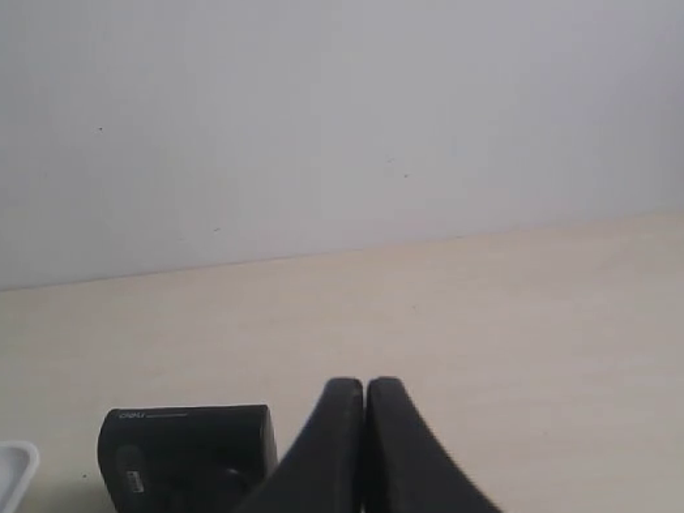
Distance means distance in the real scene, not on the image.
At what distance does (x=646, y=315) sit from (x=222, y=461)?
355 mm

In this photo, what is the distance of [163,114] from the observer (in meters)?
0.599

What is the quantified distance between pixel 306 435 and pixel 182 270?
60.7 centimetres

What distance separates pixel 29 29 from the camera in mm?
557

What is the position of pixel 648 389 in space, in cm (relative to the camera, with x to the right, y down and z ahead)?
(20.8, 9.0, 43.6)

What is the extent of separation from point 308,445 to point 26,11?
0.577 m

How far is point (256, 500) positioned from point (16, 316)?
626 millimetres

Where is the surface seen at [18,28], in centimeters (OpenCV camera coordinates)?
(-27.3, -19.4, 55.6)

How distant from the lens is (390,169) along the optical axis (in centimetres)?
64.0

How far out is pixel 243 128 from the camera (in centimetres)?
61.1

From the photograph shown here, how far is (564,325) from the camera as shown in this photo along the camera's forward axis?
0.515m

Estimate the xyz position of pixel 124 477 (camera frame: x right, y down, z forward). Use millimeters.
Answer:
(-119, 121, 363)

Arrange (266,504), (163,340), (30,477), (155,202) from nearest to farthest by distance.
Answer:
(266,504)
(30,477)
(163,340)
(155,202)

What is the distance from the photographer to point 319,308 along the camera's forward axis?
0.579 metres

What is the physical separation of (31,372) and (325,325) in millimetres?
240

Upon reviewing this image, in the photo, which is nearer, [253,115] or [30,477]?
[30,477]

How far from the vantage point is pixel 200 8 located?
0.558 metres

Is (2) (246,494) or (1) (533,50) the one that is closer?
(2) (246,494)

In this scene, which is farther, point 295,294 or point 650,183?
point 650,183

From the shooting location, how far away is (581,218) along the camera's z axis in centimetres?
68.3

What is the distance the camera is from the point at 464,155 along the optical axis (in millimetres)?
639

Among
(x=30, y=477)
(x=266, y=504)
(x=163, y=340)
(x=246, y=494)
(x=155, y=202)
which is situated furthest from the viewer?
(x=155, y=202)

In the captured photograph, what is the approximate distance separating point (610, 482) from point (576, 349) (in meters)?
0.132
